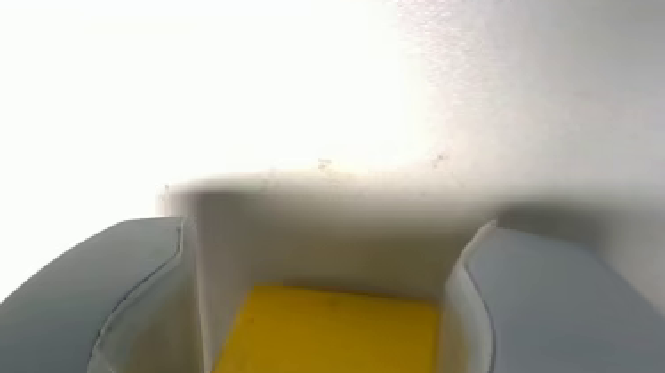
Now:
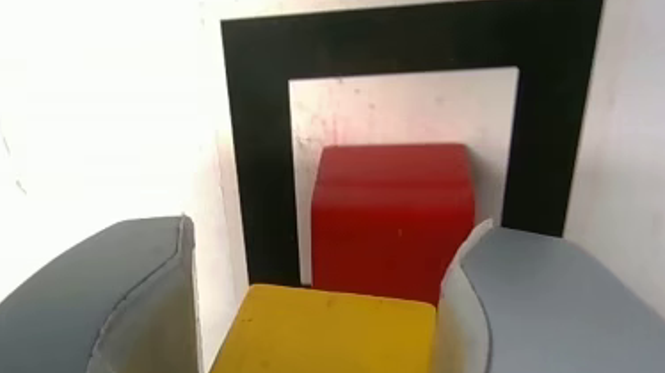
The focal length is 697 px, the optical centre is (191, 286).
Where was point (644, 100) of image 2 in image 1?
out of view
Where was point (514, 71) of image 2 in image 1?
out of view
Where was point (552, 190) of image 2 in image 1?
out of view
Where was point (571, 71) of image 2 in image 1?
out of view
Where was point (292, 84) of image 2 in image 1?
out of view
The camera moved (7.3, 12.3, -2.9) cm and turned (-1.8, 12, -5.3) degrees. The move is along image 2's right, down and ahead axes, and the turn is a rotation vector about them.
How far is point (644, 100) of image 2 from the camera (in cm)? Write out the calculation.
Same point in image 1: out of view, so can't triangulate
Depth by eye ≈ 18.1 cm
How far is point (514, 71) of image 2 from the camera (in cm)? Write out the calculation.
Same point in image 1: out of view, so can't triangulate
Depth by eye ≈ 18.4 cm
